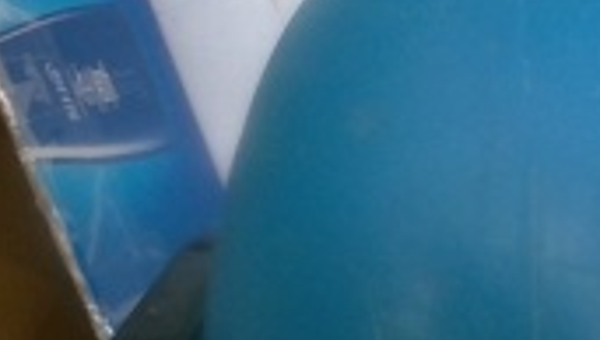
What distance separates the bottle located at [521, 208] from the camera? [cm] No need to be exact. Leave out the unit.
7
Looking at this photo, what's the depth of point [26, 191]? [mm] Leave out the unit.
401
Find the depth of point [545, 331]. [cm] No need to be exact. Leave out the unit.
6
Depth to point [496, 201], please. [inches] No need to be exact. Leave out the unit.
3
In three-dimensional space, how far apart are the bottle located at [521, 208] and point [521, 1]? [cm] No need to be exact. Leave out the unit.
2
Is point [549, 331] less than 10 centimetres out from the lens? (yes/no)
yes
